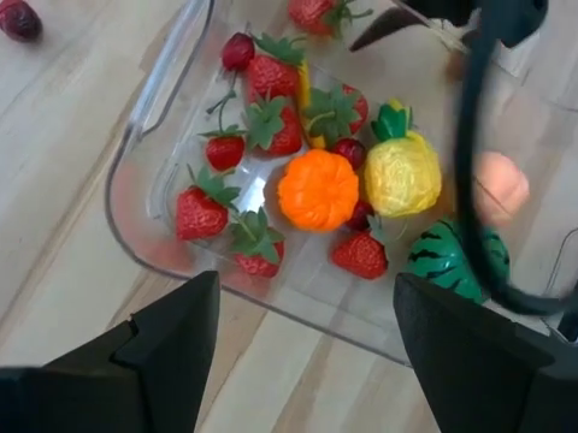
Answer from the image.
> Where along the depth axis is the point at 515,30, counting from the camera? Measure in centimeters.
20.1
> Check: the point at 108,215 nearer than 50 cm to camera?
Yes.
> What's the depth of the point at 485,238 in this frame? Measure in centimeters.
24.6
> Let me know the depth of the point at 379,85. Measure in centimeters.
29.0
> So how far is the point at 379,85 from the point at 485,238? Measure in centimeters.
13.1
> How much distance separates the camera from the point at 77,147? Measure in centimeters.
23.4
